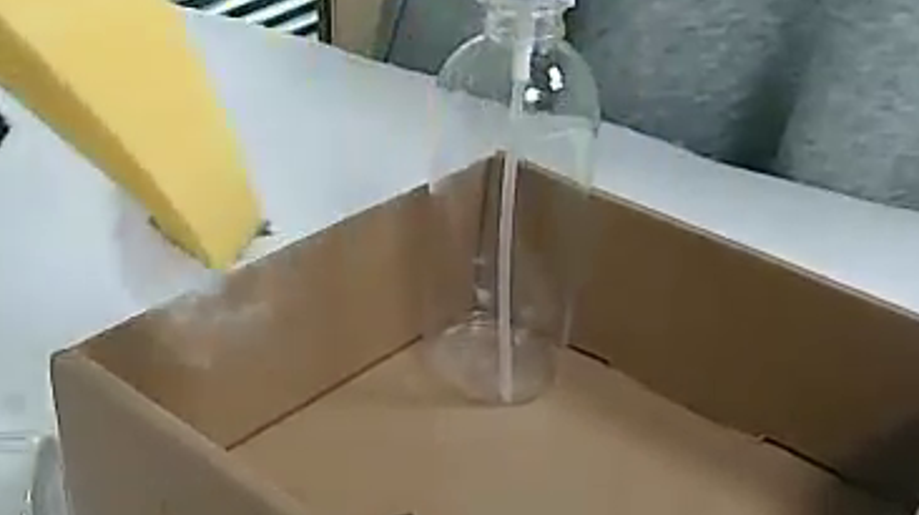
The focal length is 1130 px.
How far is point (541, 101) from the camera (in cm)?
26.7
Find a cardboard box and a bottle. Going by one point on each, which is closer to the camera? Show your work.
Cardboard box: at (754, 435), depth: about 31.0 cm
Bottle: at (513, 94), depth: about 26.7 cm
Depths: 26.7 < 31.0
Closer to the camera: bottle
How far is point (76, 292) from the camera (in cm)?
35.3
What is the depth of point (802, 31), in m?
0.42
